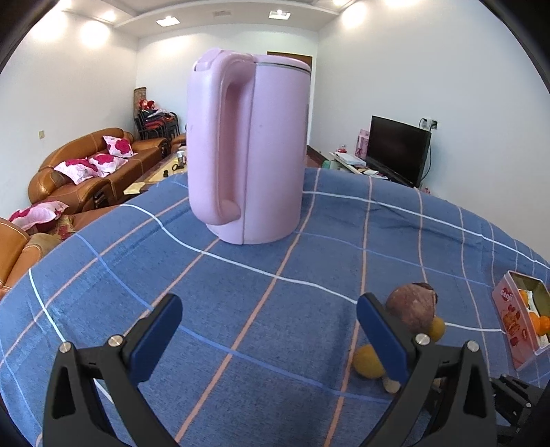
How far is the spot at pixel 405,96 away from the spot at pixel 152,202? I need it in millimetres. Number only.
2105

Pick the farther one: the spot at pixel 349,390 or the spot at pixel 405,96.
spot at pixel 405,96

How much further from the lens than the spot at pixel 297,67 is the spot at pixel 332,109? I need it in millimetres. Number only.
2637

Of the spot at pixel 271,225 and the spot at pixel 278,65, which has the smaller depth?
spot at pixel 278,65

Tell me how far it is between the spot at pixel 332,109 and the spot at pixel 278,65. I need it in millimetres. Number only.
3373

Say the depth of the spot at pixel 152,202. I need it in millimetres. Number only.
269

I'd like to know the distance between the spot at pixel 271,225 and the spot at pixel 297,67. I need it in millimetres. Number only.
181

